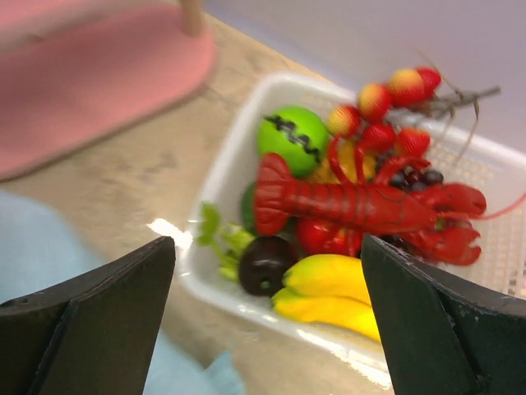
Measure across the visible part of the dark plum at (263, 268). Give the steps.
True size ≈ 6.0 cm
Edge pixels: (249, 293), (281, 238)
Size in pixels = √((281 - 249)² + (293 - 238)²) = 64 px
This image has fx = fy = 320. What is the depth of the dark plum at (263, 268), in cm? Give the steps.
Depth = focal length × true size / size in pixels = 320 × 6.0 / 64 = 30.0 cm
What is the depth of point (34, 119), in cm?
40.9
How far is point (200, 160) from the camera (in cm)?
43.8
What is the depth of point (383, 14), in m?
0.378
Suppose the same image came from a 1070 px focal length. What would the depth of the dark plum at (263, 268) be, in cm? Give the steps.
Depth = focal length × true size / size in pixels = 1070 × 6.0 / 64 = 100.3 cm
